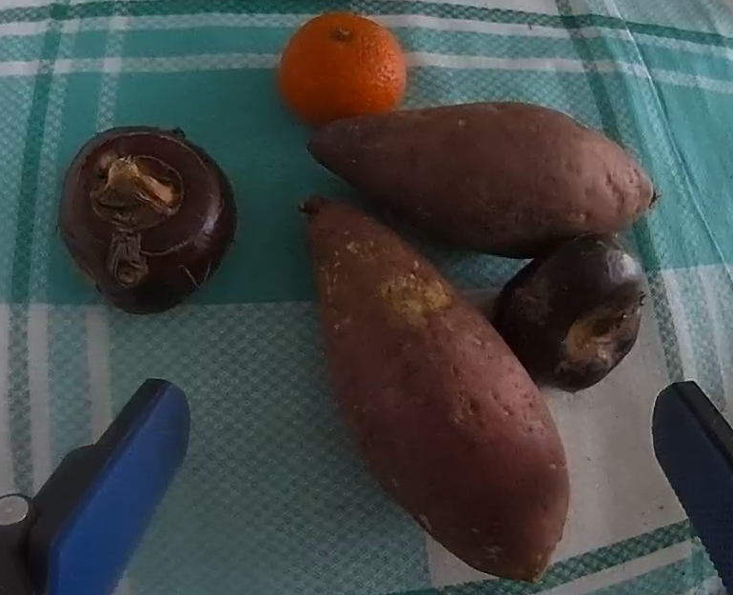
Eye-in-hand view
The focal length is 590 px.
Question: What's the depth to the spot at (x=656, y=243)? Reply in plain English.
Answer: The depth is 16.8 centimeters.

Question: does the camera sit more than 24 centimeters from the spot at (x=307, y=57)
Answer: No

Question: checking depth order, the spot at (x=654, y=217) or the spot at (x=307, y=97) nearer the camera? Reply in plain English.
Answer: The spot at (x=307, y=97) sits closer.

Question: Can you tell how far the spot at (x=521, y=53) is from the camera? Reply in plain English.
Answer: Maybe 17.9 centimeters.

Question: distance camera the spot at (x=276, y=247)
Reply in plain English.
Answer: It's about 15.0 centimeters away.

